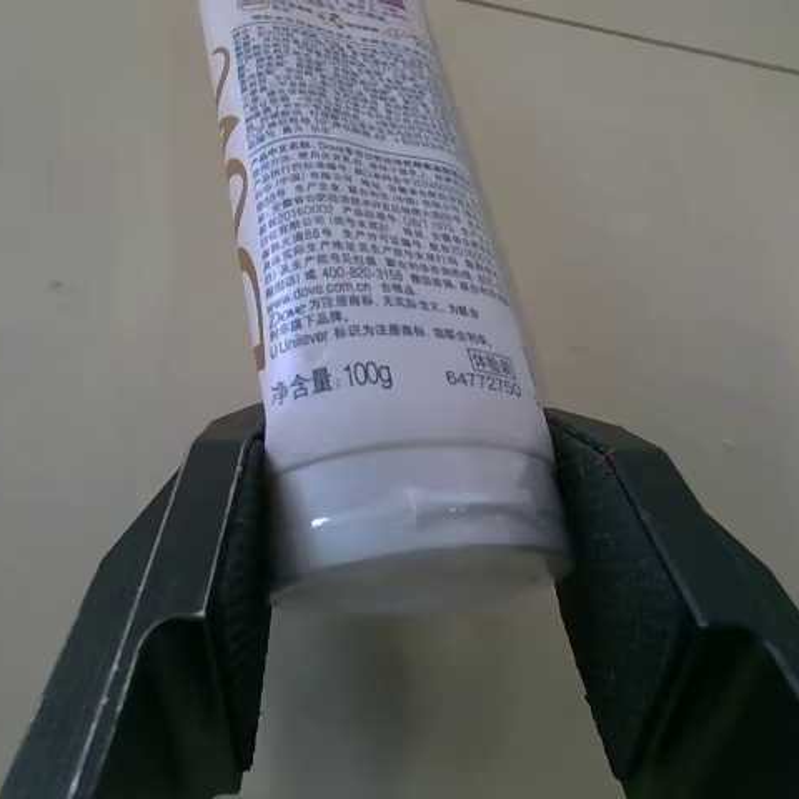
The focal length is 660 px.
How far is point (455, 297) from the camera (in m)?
0.087
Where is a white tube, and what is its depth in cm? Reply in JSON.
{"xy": [406, 440], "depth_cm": 7.3}
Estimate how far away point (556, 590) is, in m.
0.087
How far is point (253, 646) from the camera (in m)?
0.072
